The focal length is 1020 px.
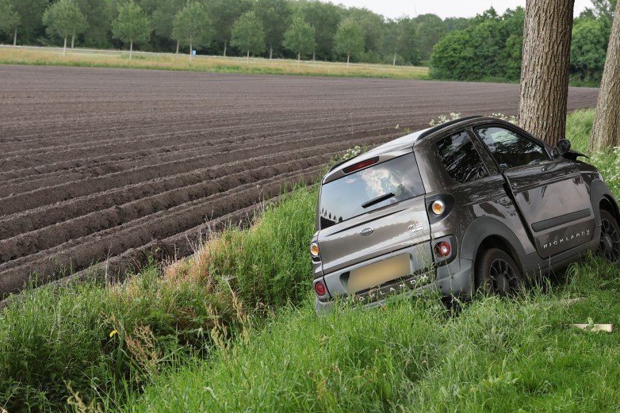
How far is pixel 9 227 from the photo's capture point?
1467 centimetres

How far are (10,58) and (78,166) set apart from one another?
189 feet

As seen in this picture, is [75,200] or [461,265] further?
[75,200]

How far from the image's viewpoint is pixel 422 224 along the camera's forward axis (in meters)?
8.07

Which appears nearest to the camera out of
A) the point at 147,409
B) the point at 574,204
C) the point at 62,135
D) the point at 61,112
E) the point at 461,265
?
the point at 147,409

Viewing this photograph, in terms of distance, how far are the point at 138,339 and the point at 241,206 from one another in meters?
7.30

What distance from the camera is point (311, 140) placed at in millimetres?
27253

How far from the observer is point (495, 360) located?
259 inches

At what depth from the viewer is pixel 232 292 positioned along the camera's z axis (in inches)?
415

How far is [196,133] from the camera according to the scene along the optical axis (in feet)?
94.8

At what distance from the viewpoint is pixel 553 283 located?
31.0 feet

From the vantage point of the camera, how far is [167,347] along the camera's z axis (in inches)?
370

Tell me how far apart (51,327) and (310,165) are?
1270cm

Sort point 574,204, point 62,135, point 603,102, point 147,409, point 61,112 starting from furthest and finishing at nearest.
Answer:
1. point 61,112
2. point 62,135
3. point 603,102
4. point 574,204
5. point 147,409

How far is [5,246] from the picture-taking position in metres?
13.5

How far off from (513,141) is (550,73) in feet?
15.8

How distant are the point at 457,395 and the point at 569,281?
3666 millimetres

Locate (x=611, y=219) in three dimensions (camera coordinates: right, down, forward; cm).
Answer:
(311, 14, 1025)

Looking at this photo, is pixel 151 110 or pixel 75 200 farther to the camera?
pixel 151 110

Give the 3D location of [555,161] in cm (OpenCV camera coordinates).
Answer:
(242, -45, 987)

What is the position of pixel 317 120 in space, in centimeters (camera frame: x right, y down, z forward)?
(29, -301, 3581)

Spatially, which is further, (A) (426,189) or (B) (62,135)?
(B) (62,135)

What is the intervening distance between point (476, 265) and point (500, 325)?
959mm
